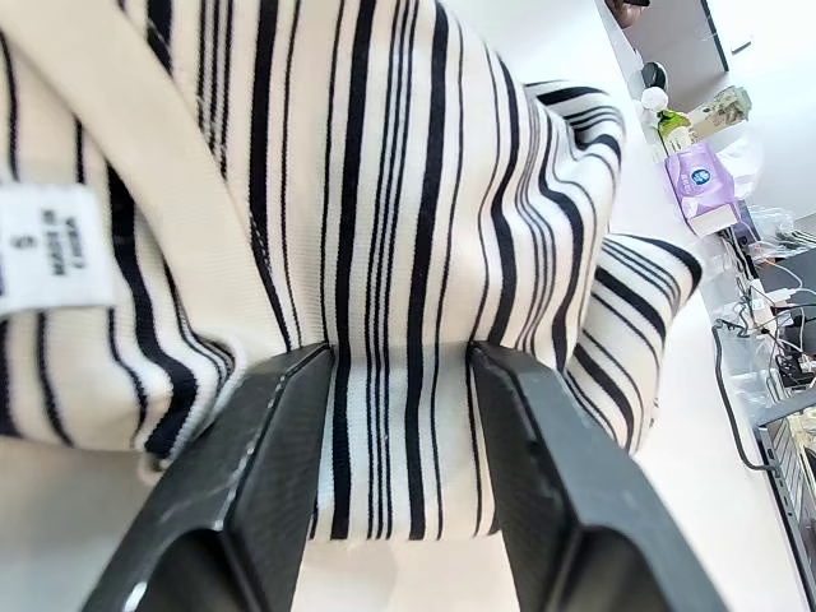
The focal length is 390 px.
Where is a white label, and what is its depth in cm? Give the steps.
Pixel: (46, 247)
Edge pixels: (58, 185), (58, 306)
Apparent size = 306 − 185 = 121 px
Physical size ≈ 2.0 cm
Depth = focal length × physical size / apparent size = 390 × 2.0 / 121 = 6.4 cm
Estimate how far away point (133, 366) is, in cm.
6.7
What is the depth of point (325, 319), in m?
0.099
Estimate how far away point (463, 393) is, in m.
0.103
